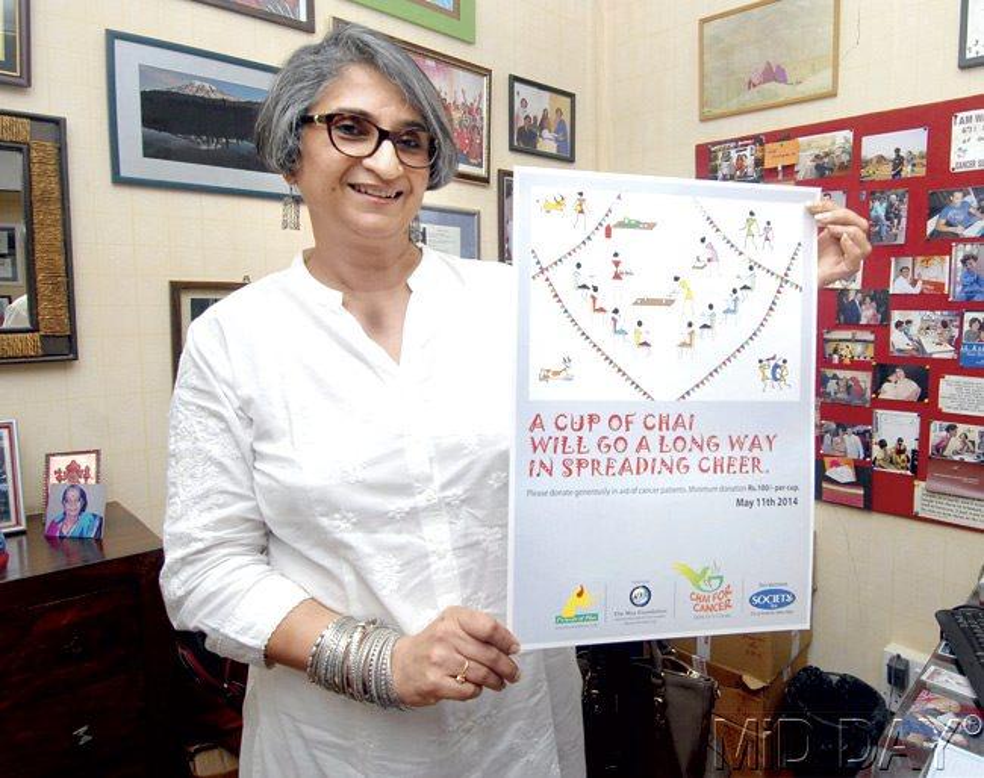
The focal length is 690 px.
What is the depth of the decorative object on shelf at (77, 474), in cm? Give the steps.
Edge pixels: (47, 453), (47, 503)
True size ~ 11.0 cm
Apparent size = 503 - 453 = 50 px
Distance = focal length * true size / apparent size = 690 * 11.0 / 50 = 151.8 cm
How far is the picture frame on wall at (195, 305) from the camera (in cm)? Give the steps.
Edge pixels: (248, 277), (172, 375)
True size ~ 30.0 cm
Apparent size = sqrt((248 - 172)**2 + (375 - 277)**2) = 124 px
Distance = focal length * true size / apparent size = 690 * 30.0 / 124 = 166.9 cm
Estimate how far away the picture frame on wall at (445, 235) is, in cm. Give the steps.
Edge pixels: (419, 232), (480, 232)
True size ~ 20.0 cm
Apparent size = 480 - 419 = 61 px
Distance = focal length * true size / apparent size = 690 * 20.0 / 61 = 226.2 cm
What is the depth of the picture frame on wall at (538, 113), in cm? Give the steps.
Edge pixels: (509, 75), (574, 161)
True size ~ 39.2 cm
Apparent size = sqrt((574 - 509)**2 + (161 - 75)**2) = 108 px
Distance = focal length * true size / apparent size = 690 * 39.2 / 108 = 250.4 cm
